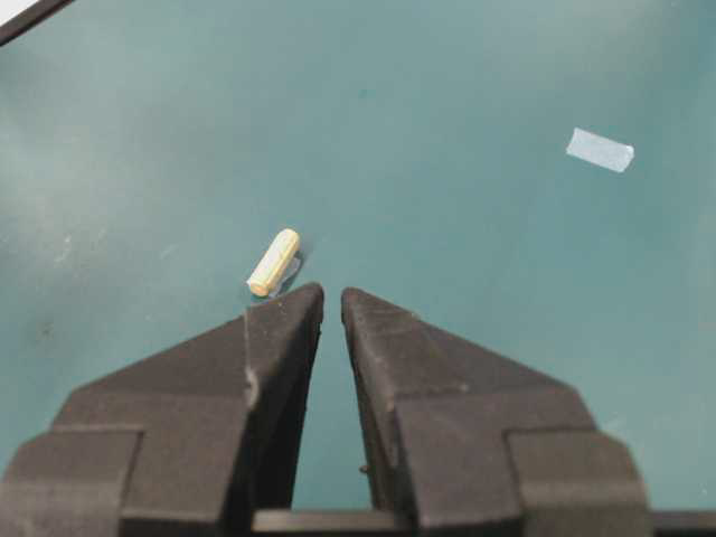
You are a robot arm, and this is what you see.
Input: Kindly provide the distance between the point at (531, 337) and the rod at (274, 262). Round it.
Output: They're about 0.09 m apart.
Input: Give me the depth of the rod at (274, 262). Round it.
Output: Estimated at 0.23 m.
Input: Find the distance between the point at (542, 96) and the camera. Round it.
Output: Close to 0.31 m.
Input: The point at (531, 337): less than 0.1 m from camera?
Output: no
